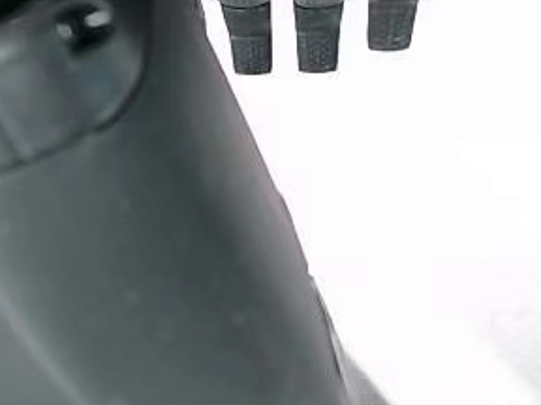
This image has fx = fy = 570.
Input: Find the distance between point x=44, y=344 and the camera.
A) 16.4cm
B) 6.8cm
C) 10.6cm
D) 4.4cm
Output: B)
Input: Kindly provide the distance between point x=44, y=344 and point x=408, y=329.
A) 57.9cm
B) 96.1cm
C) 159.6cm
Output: A)
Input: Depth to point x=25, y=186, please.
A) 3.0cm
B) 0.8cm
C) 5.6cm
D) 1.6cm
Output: C)
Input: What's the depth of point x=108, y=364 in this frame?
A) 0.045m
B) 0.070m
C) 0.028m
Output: B)
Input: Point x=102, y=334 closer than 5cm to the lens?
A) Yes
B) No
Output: B)
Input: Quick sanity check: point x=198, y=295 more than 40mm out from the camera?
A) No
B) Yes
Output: B)
